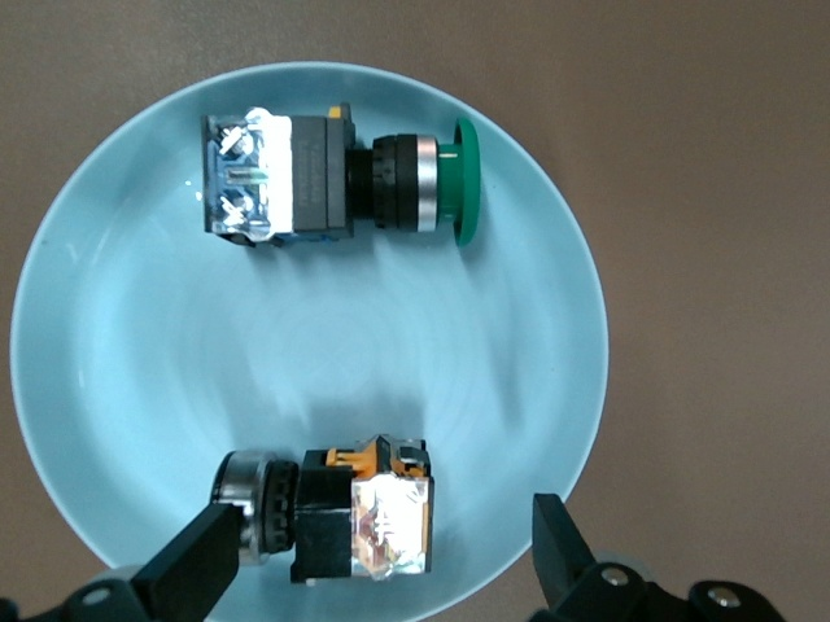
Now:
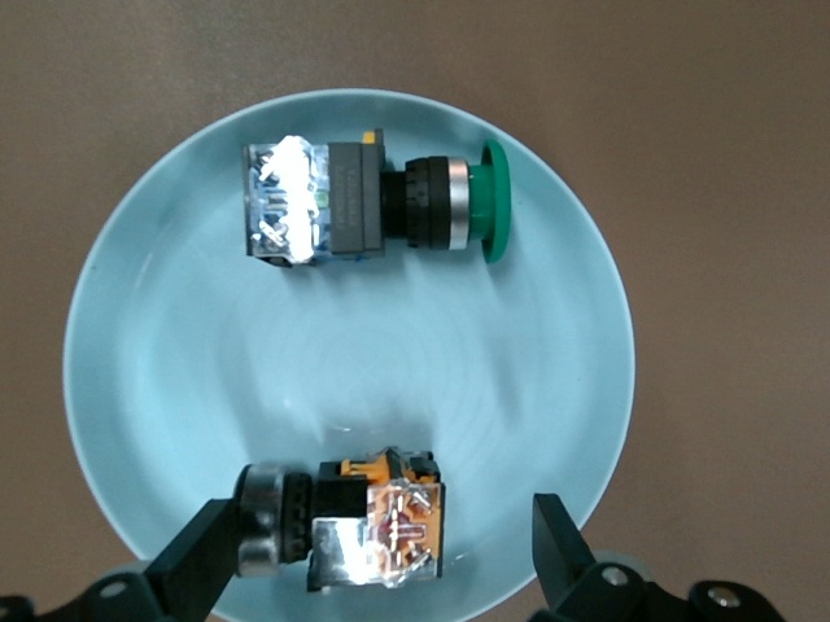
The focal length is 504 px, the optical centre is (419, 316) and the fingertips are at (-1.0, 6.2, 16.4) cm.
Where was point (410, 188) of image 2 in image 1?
[377, 165]
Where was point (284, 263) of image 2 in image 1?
[246, 242]
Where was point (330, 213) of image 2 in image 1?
[292, 189]
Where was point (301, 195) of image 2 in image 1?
[263, 170]
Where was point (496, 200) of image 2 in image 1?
[464, 180]
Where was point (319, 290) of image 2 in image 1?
[285, 271]
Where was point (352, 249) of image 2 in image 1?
[314, 227]
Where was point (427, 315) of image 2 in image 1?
[397, 299]
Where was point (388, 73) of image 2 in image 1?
[360, 49]
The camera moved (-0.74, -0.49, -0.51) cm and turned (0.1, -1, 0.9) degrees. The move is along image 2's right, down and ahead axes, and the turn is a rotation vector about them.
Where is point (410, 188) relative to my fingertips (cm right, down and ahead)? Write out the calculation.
In image 1: (377, 165)
Lens distortion: small
With the camera's turn undone = (377, 165) rotated by (-0.1, 1, -0.9) degrees = (384, 167)
Parallax in x = 384 - 410 = -26 px
Pixels from centre = 384 - 419 = -35 px
Depth = (focal length × move right - pixels from centre × move ahead) / parallax = (504 × (-0.74) - (-35) × (-0.51)) / (-26) = (-372.96 - 17.85) / (-26) = -390.81 / (-26) = 15.0 cm
Right of the camera = (x - centre x) × depth / focal length = (410 - 419) × 15.0 / 504 = -0.3 cm
Down from the camera = (y - centre y) × depth / focal length = (188 - 316) × 15.0 / 504 = -3.8 cm
From the fingertips = (right, down, depth) - fingertips = (-0.3, -3.8, 15.0) - (-1.0, 6.2, 16.4) = (0.7, -10.0, -1.4) cm
Between the fingers? no
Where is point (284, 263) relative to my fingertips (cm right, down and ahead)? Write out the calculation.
In image 1: (246, 242)
Lens distortion: small
With the camera's turn undone = (246, 242) rotated by (-0.1, 1, -0.9) degrees = (255, 246)
Parallax in x = 255 - 284 = -29 px
Pixels from centre = 255 - 419 = -164 px
Depth = (focal length × move right - pixels from centre × move ahead) / parallax = (504 × (-0.74) - (-164) × (-0.51)) / (-29) = (-372.96 - 83.64) / (-29) = -456.6 / (-29) = 15.7 cm
Right of the camera = (x - centre x) × depth / focal length = (284 - 419) × 15.7 / 504 = -4.2 cm
Down from the camera = (y - centre y) × depth / focal length = (263 - 316) × 15.7 / 504 = -1.7 cm
From the fingertips = (right, down, depth) - fingertips = (-4.2, -1.7, 15.7) - (-1.0, 6.2, 16.4) = (-3.2, -7.9, -0.7) cm
Between the fingers? no
